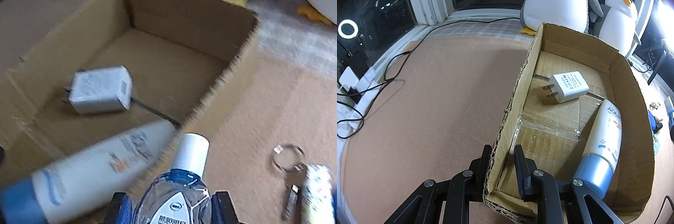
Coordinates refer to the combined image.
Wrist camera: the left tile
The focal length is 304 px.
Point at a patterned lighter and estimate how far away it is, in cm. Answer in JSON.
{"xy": [316, 214], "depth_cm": 18.0}
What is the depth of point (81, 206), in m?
0.19
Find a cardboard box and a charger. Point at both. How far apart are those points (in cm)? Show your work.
Cardboard box: pixel (233, 72), depth ≈ 19.6 cm
Charger: pixel (102, 90), depth ≈ 25.3 cm
Gap in the image plane ≈ 9.9 cm
Depth gap = 25.3 - 19.6 = 5.7 cm
Straight-line distance = sqrt(gap in the image plane^2 + depth gap^2) = sqrt(9.9^2 + 5.7^2) = 11.4 cm
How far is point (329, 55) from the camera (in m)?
0.28
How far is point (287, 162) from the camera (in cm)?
22.0
